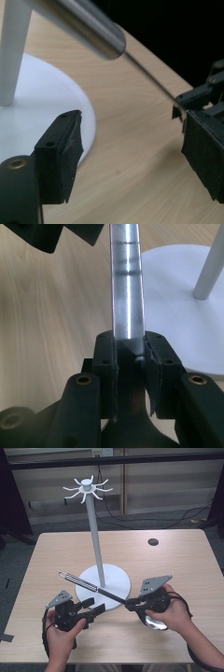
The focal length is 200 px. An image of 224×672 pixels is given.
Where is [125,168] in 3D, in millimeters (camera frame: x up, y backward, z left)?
(-65, -233, -16)

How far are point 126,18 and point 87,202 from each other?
132.2cm

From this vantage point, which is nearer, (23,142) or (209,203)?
(23,142)

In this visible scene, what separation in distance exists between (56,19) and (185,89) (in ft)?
1.594

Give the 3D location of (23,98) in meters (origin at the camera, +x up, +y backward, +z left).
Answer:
(0.015, -0.228, 0.099)

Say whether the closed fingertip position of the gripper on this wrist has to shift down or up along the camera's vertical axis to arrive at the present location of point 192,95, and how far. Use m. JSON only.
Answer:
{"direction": "up", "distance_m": 0.022}

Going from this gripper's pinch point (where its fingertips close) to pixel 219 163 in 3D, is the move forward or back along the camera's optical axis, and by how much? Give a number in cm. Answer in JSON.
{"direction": "back", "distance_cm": 4.2}

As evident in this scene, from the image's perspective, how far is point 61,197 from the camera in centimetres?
7.8

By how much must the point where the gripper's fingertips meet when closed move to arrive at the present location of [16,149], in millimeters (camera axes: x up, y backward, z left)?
(-26, -66, 96)

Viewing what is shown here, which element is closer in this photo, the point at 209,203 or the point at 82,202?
the point at 82,202

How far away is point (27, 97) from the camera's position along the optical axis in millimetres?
231

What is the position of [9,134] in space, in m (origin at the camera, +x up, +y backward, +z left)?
(-0.021, -0.188, 0.095)

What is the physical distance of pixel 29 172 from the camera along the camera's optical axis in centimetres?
6.7

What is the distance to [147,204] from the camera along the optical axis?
0.210 m

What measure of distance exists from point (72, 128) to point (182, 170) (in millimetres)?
229

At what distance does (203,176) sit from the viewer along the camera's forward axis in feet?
0.273

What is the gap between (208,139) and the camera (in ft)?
0.259

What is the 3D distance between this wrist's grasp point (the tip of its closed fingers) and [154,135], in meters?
0.201

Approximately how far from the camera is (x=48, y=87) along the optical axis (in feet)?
0.859

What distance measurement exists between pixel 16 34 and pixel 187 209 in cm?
24.7

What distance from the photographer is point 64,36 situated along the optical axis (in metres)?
0.420

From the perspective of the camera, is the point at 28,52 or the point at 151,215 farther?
the point at 28,52

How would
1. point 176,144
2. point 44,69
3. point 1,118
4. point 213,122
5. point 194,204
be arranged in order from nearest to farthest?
point 213,122 → point 1,118 → point 194,204 → point 44,69 → point 176,144

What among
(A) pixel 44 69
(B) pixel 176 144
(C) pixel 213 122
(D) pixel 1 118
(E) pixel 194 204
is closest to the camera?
(C) pixel 213 122

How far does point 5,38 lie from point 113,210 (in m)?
0.177

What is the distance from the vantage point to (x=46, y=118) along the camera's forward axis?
0.222 meters

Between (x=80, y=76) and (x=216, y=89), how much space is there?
212 mm
